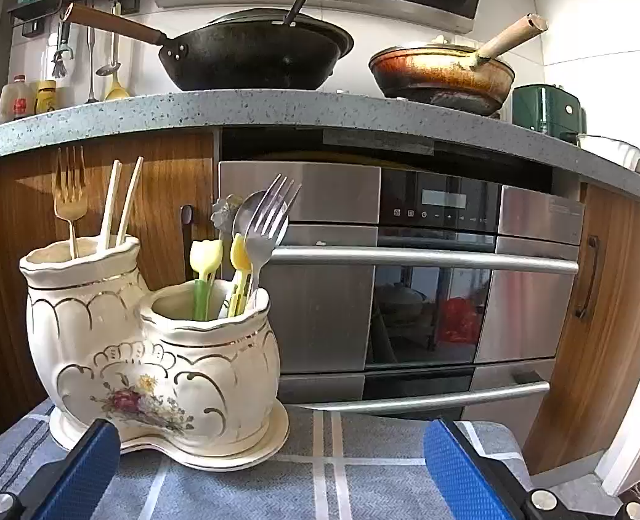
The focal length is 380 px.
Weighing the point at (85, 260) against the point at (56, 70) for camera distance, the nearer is the point at (85, 260).
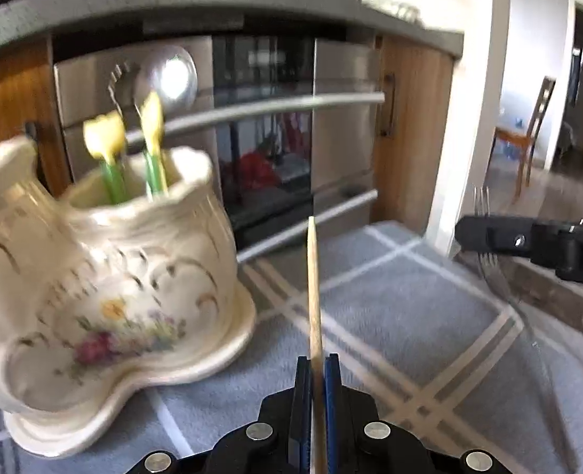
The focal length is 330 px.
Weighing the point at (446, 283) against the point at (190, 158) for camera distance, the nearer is the point at (190, 158).
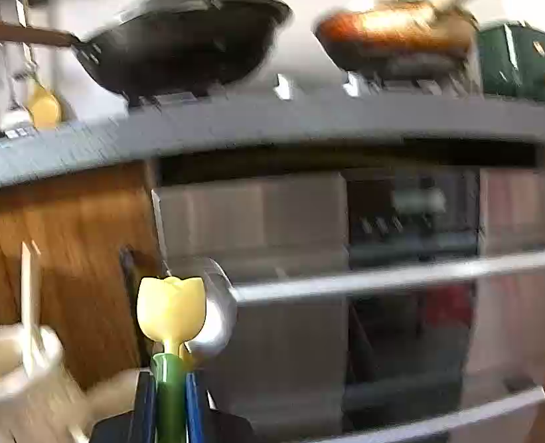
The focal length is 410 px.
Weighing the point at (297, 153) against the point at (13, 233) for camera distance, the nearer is the point at (13, 233).
